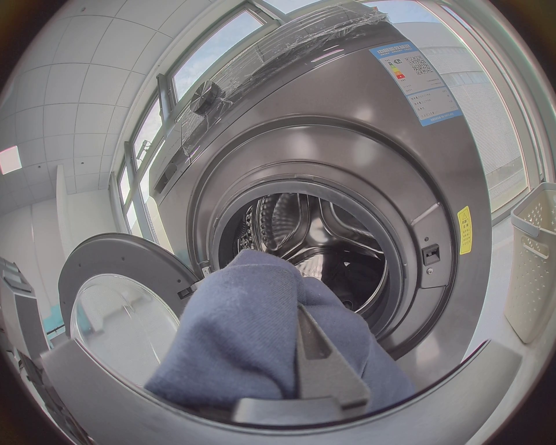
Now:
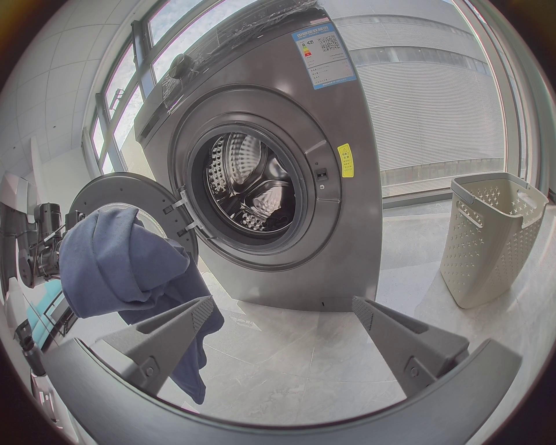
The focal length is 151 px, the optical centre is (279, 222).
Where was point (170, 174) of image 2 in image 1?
[189, 243]
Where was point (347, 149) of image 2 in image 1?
[467, 214]
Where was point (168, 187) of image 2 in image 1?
[186, 260]
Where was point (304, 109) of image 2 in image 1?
[410, 157]
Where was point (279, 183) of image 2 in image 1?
[321, 250]
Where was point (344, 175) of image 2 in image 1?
[462, 251]
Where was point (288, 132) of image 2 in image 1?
[386, 192]
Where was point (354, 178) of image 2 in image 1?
[469, 253]
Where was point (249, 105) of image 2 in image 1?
[318, 149]
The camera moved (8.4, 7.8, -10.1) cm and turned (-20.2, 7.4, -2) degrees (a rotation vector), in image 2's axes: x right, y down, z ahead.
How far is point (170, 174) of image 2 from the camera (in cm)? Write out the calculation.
Same point in image 1: (189, 243)
Lens distortion: too large to triangulate
Depth ≈ 37.6 cm
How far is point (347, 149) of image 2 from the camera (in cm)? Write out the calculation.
Same point in image 1: (467, 214)
Lens distortion: too large to triangulate
Depth ≈ 21.4 cm
